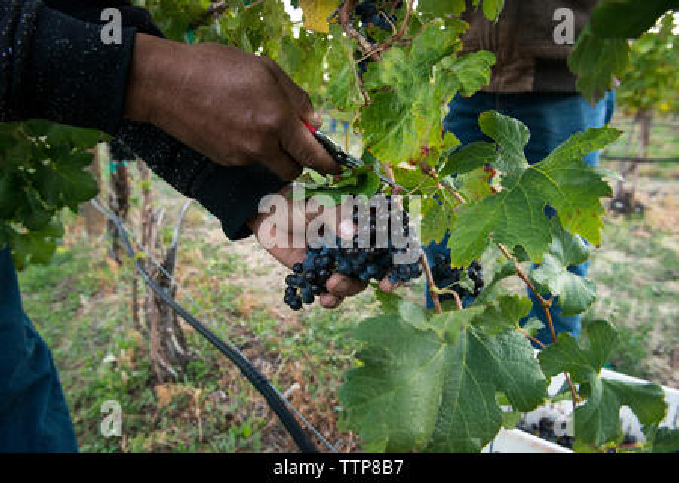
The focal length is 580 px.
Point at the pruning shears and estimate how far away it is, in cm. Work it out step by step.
Location: (344, 154)
Endpoints: (302, 121), (405, 189)
Size in the image = sqrt((405 - 302)**2 + (189 - 121)**2) = 123 px
Actual size ~ 9.4 cm
Distance from the camera = focal length * actual size / size in the image = 580 * 9.4 / 123 = 44.3 cm
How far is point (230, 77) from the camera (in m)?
0.379
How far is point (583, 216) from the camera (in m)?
0.373
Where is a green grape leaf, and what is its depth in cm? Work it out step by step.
Location: (436, 384)
Endpoints: (340, 396), (539, 370)
Size in the image = sqrt((539 - 340)**2 + (396 - 370)**2) = 201 px
Actual size ~ 12.9 cm
Distance from the camera = focal length * actual size / size in the image = 580 * 12.9 / 201 = 37.2 cm
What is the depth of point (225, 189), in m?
0.509
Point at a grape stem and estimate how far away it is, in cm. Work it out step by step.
Location: (543, 307)
Endpoints: (501, 243), (580, 400)
Size in the image = sqrt((580 - 501)**2 + (400 - 243)**2) = 176 px
Actual size ~ 14.0 cm
Distance from the camera = focal length * actual size / size in the image = 580 * 14.0 / 176 = 46.1 cm
